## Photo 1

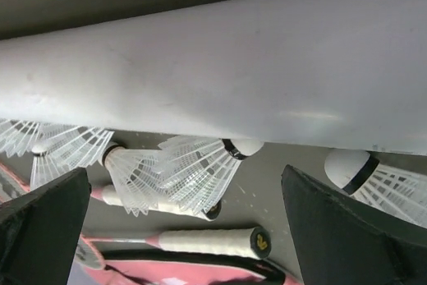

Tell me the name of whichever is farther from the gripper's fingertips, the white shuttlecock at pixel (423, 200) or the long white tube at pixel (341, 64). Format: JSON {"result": "white shuttlecock"}
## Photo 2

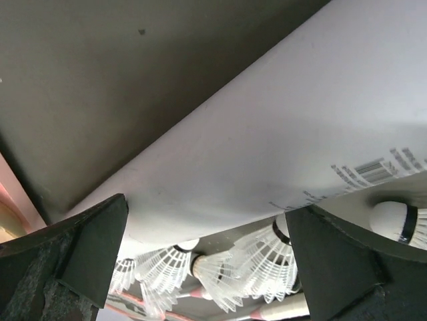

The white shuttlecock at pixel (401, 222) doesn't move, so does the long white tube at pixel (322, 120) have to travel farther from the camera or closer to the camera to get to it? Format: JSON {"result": "farther"}
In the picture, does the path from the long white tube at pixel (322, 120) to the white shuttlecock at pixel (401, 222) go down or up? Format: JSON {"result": "down"}
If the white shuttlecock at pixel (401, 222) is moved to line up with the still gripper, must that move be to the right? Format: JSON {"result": false}
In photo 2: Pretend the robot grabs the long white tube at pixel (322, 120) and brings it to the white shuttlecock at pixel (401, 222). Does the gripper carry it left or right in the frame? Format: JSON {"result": "right"}
